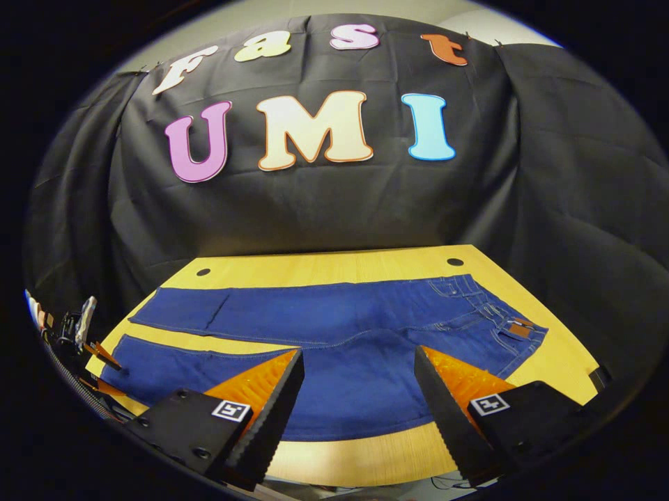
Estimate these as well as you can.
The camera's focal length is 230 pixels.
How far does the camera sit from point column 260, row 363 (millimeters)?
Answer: Roughly 301 millimeters.
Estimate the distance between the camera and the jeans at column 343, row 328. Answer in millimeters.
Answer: 370 millimeters from the camera.
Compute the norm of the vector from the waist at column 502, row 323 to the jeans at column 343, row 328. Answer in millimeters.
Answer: ~299 millimeters
